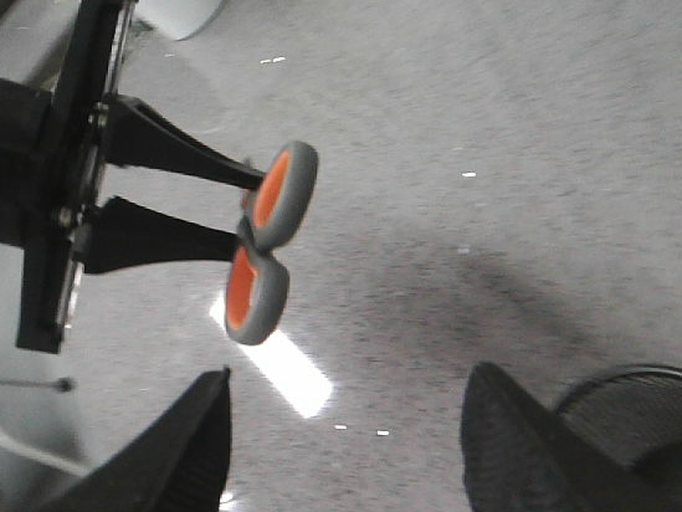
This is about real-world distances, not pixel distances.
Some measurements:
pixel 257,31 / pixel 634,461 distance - 736 mm
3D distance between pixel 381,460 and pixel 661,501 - 343 mm
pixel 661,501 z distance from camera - 71 mm
